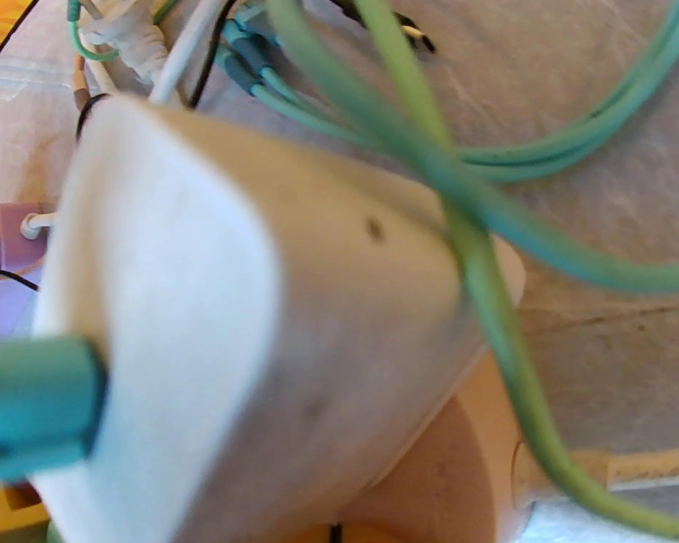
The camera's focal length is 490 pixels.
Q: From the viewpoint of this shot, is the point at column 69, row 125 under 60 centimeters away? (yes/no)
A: yes
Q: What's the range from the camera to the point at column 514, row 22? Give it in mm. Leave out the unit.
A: 95
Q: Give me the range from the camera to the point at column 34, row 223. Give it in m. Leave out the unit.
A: 0.241
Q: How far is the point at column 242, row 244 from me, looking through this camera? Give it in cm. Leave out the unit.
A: 3.0
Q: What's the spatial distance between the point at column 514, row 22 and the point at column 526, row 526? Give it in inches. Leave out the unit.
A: 4.6
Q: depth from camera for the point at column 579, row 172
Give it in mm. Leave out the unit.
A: 90
